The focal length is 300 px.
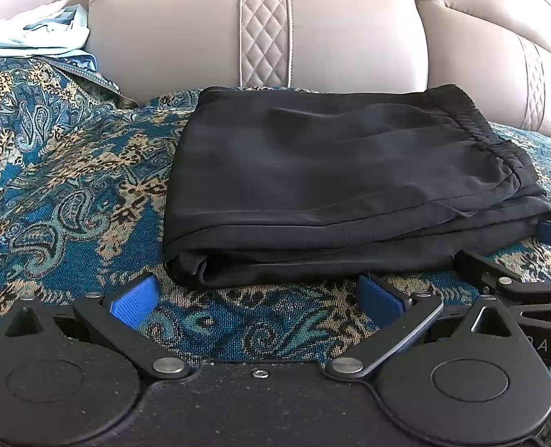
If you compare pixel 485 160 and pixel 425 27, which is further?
pixel 425 27

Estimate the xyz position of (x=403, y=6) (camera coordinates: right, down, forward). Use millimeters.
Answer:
(264, -424, 447)

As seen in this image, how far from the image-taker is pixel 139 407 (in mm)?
46

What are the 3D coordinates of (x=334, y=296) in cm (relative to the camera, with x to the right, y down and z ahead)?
(3.0, 3.8, 15.1)

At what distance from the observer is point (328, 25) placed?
43.6cm

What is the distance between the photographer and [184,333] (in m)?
0.133

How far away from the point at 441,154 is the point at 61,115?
1.541ft

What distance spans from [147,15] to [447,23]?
0.603 metres

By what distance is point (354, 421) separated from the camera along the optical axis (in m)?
0.046

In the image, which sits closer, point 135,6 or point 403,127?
point 403,127

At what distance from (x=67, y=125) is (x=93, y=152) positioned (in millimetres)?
142

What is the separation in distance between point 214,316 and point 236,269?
0.026 m

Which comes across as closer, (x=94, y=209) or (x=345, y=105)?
(x=94, y=209)

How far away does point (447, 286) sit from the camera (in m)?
0.156

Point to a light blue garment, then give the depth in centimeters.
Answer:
(25, 37), 30.4 centimeters

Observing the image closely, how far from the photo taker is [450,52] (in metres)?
0.474

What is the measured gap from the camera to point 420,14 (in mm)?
468

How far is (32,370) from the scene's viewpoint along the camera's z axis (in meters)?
0.046
